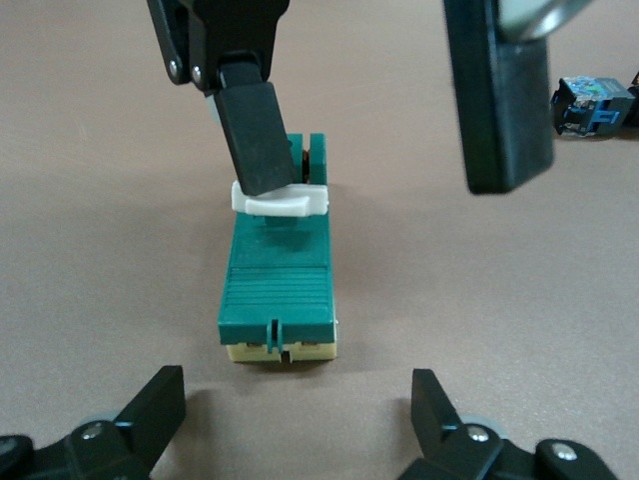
Which is at a greater distance from the camera, pixel <619, 390> or pixel <89, 223>?

pixel <89, 223>

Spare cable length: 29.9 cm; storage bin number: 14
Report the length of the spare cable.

The spare cable is 29.9 cm long.

Looking at this photo, what's the depth of pixel <139, 80>? (Unit: centimeters)

35.0

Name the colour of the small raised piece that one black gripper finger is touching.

White

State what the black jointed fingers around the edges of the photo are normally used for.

Gripping and handling objects

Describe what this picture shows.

Black gripper fingers surround a teal and cream plastic device with a white raised piece on a plain beige-grey surface, with a small blue and black object at the upper right.

ok so pixel <329, 265> and pixel <23, 105>, which one is further away from the camera in this shot

pixel <23, 105>

In this picture, how far from the camera is the dark-green rectangular load switch near <280, 286>? (Unit: centimeters)

15.3

